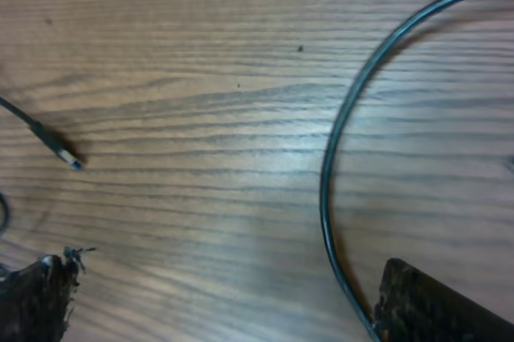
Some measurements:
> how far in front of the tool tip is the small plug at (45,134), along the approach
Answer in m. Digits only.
0.147
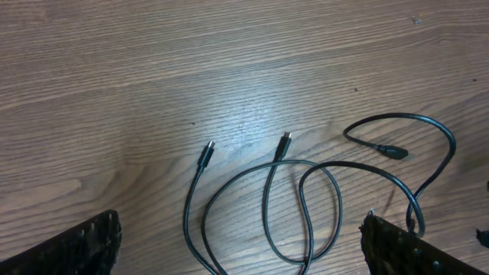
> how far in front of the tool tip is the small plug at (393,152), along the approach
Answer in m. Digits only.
0.195
